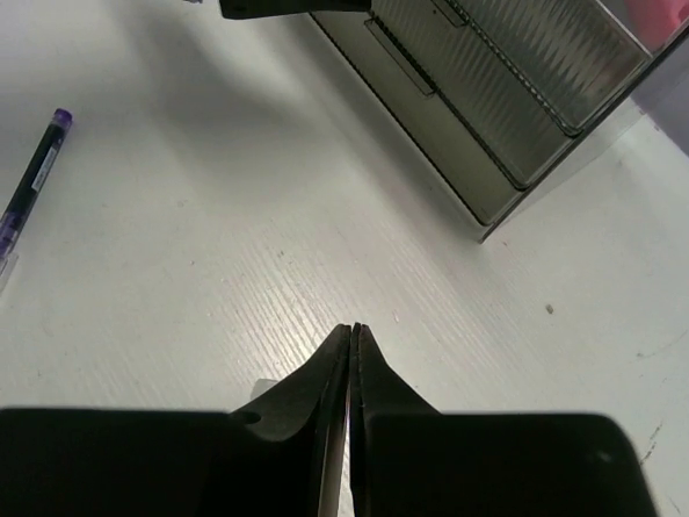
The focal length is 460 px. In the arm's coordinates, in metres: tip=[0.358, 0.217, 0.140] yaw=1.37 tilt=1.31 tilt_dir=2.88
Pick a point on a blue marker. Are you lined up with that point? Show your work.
Blue marker: pixel (16, 214)
Going straight down, the gripper lands at: (311, 399)
Gap right in the image ≈ -0.173 m
Gap up in the image ≈ 0.093 m
Image right, in the arm's axes = (cos(yaw), sin(yaw)) = (cos(1.37), sin(1.37)) = (0.199, 0.980)
Image up, in the arm's axes = (-sin(yaw), cos(yaw)) = (-0.980, 0.199)
Move = gap right × image right + gap up × image up = -0.173 × (0.199, 0.980) + 0.093 × (-0.980, 0.199) = (-0.126, -0.151) m
Goal = tip + move = (0.358, 0.217) + (-0.126, -0.151) = (0.232, 0.066) m
Length of the move = √((-0.126)² + (-0.151)²) = 0.197 m
Lined up (within 0.02 m)? 0.197 ≥ 0.02, so no
